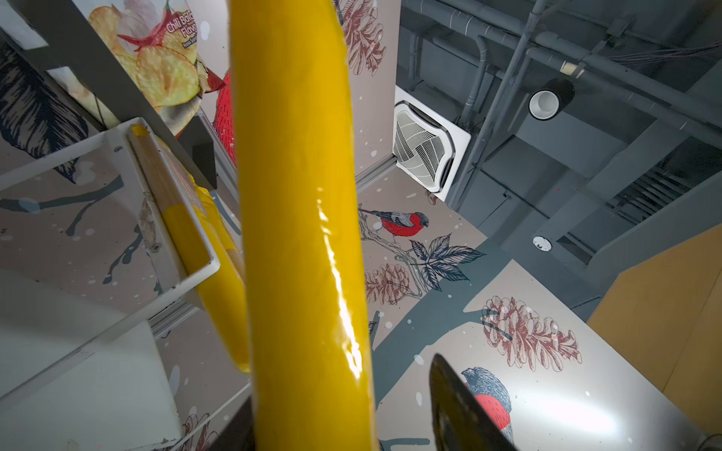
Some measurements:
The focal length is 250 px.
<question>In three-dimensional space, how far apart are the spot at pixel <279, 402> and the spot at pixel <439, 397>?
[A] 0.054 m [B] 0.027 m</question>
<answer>A</answer>
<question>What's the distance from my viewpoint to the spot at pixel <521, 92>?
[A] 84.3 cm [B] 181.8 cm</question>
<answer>B</answer>
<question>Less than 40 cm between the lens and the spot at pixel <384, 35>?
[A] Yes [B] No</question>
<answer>B</answer>
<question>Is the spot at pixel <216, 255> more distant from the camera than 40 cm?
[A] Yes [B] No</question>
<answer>B</answer>
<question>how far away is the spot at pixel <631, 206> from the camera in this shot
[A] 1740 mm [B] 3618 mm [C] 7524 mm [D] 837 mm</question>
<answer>A</answer>
